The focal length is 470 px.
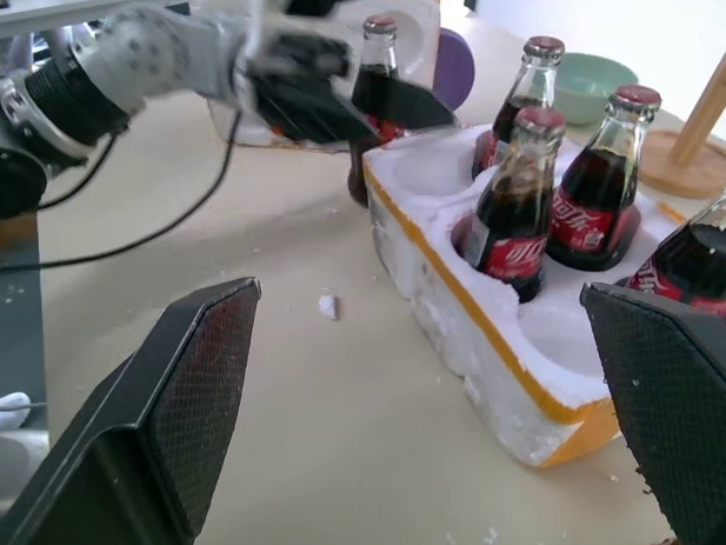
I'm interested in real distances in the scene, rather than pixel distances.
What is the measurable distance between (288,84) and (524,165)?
15.3 centimetres

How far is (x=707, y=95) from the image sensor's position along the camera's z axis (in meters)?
0.508

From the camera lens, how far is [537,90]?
1.131ft

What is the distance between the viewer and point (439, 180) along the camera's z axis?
38.5 cm

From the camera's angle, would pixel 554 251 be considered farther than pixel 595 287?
Yes

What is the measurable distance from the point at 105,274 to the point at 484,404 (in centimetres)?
34.3

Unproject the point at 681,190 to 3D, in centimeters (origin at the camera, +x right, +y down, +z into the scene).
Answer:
(35.2, -9.1, 51.1)

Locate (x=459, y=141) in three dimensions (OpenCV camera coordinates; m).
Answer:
(0.083, -0.112, 0.396)

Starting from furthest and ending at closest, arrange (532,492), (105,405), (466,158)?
(466,158) > (532,492) > (105,405)

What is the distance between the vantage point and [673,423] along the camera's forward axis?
72 millimetres

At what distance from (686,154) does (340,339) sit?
1.553 ft

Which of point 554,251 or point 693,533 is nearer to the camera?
point 693,533

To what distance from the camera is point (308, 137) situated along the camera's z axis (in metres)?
0.311

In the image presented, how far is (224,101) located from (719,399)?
325mm

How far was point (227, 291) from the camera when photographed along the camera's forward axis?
84 millimetres

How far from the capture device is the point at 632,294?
0.088m

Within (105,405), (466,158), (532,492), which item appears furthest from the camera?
(466,158)

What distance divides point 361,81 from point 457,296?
0.214 metres

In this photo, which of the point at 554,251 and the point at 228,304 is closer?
the point at 228,304

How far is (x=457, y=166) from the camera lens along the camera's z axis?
38.9 cm

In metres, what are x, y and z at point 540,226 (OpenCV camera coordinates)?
(0.109, -0.028, 0.286)

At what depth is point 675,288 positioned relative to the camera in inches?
10.34

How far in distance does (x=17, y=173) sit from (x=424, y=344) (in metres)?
0.311
